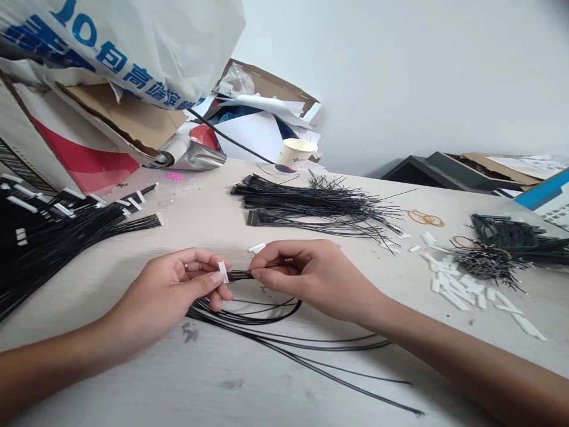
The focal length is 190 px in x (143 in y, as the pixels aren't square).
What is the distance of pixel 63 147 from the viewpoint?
0.472 feet

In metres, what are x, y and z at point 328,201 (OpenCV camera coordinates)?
(0.075, -0.030, 0.407)

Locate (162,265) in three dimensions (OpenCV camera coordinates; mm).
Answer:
(-104, 61, 144)

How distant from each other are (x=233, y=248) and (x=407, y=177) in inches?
49.06

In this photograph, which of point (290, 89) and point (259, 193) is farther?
point (290, 89)

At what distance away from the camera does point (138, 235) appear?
0.212 metres

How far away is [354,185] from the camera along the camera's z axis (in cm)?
50.5

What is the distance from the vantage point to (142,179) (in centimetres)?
28.9

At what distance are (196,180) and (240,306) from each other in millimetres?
286

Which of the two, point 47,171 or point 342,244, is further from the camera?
point 342,244

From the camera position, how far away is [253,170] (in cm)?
44.0

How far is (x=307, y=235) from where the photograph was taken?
33.3cm

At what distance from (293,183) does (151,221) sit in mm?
321

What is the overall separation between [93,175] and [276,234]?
28.8cm

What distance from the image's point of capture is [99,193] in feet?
0.727

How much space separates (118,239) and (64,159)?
0.140m

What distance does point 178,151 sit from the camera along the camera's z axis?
13.46 inches

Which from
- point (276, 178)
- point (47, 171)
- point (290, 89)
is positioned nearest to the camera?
point (47, 171)

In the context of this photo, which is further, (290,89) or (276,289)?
(290,89)

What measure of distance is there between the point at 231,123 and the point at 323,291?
2.105 feet

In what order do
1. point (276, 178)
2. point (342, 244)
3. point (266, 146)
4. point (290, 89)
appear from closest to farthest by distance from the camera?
point (342, 244) < point (276, 178) < point (266, 146) < point (290, 89)

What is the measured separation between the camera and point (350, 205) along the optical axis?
417 mm

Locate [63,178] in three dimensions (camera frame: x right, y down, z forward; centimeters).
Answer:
(-26.7, -6.0, 16.5)
